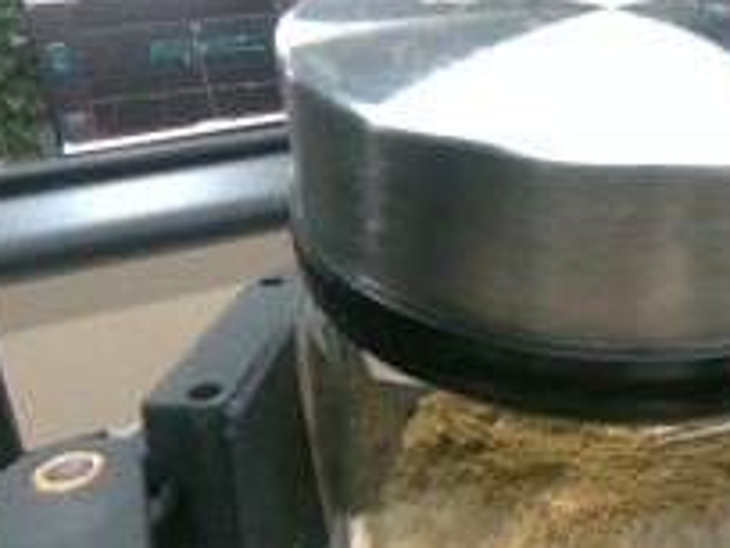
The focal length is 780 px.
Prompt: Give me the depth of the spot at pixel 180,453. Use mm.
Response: roughly 75 mm

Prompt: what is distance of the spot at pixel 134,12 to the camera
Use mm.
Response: roughly 1913 mm

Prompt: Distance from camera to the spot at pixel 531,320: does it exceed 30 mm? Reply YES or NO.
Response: YES

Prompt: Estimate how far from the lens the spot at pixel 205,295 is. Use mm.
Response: roughly 1532 mm

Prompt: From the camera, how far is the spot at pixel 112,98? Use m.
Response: roughly 1.937 m

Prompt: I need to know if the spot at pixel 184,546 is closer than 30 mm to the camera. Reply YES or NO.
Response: NO

